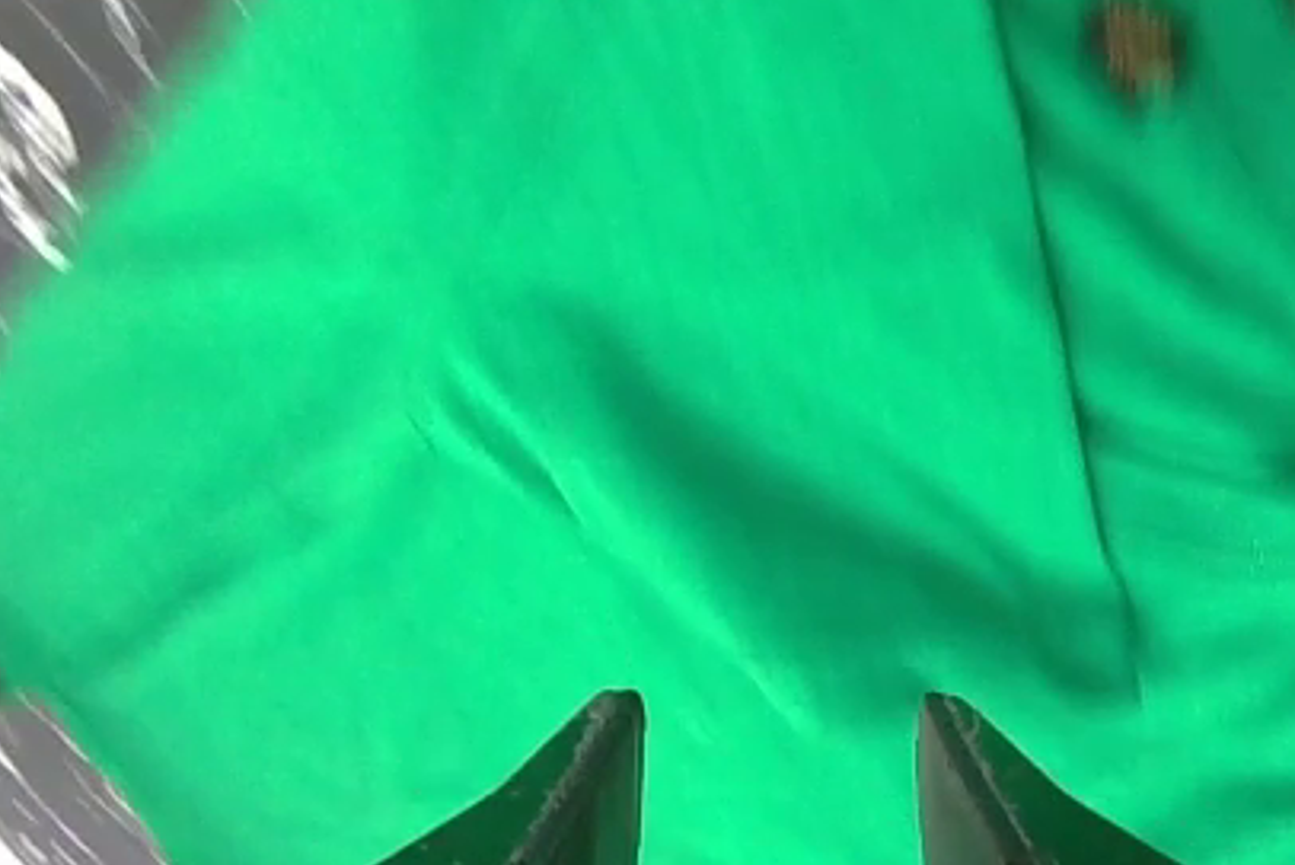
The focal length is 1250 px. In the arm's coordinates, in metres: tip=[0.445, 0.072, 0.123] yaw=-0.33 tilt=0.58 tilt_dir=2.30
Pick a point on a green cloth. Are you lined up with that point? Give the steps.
Green cloth: pixel (655, 276)
Going straight down, the gripper lands at: (1081, 358)
Gap right in the image ≈ -0.091 m
Gap up in the image ≈ 0.000 m
Image right, in the arm's axes = (cos(yaw), sin(yaw)) = (cos(-0.33), sin(-0.33)) = (0.946, -0.324)
Image up, in the arm's axes = (-sin(yaw), cos(yaw)) = (0.324, 0.946)
Move = gap right * image right + gap up * image up = -0.091 * (0.946, -0.324) + 0.000 * (0.324, 0.946) = (-0.086, 0.029) m
Target = tip + move = (0.445, 0.072) + (-0.086, 0.029) = (0.359, 0.101) m
Distance to move = sqrt((-0.086)^2 + 0.029^2) = 0.091 m
Lined up (within 0.02 m)? 0.091 >= 0.02, so no
